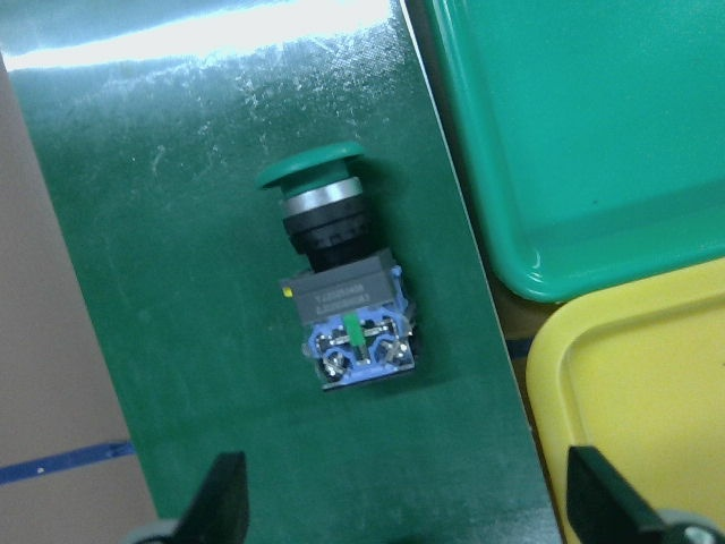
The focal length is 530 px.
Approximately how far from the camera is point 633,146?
0.789 feet

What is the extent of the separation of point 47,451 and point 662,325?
32.6 cm

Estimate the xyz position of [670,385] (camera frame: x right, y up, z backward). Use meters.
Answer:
(0.144, -0.054, -0.248)

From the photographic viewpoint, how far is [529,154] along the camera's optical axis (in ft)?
0.807

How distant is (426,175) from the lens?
185 millimetres

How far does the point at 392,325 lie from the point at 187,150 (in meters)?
0.100

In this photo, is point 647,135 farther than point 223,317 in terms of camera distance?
Yes

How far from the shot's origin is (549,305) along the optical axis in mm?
248

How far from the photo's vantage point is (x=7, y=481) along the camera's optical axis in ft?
0.965

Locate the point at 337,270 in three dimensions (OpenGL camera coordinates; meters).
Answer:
(-0.009, 0.001, -0.171)

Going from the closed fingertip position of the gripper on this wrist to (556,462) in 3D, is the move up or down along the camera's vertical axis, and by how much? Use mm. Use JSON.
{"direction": "down", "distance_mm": 26}

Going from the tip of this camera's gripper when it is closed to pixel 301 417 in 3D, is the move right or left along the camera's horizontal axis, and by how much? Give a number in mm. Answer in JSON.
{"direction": "left", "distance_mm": 35}

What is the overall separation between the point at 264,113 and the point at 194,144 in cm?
2.9

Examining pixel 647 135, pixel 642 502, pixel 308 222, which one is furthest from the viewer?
pixel 647 135

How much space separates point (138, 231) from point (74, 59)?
0.069 m

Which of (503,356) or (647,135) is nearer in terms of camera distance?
(503,356)

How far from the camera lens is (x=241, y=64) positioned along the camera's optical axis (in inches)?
7.47

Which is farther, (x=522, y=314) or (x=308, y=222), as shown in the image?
(x=522, y=314)

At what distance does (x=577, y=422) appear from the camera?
24.5 cm

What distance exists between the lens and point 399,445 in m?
0.195

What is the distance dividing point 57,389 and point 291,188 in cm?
20.1

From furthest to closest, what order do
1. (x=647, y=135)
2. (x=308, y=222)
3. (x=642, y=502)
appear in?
(x=647, y=135) → (x=308, y=222) → (x=642, y=502)

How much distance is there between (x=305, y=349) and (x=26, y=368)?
188mm

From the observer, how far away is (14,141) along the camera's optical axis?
274mm

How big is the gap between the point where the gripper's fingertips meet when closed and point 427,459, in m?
0.038

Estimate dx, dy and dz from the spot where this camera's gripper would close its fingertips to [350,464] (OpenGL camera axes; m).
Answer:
(-0.017, -0.014, -0.037)

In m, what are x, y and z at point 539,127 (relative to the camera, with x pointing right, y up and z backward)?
(0.081, 0.067, -0.244)
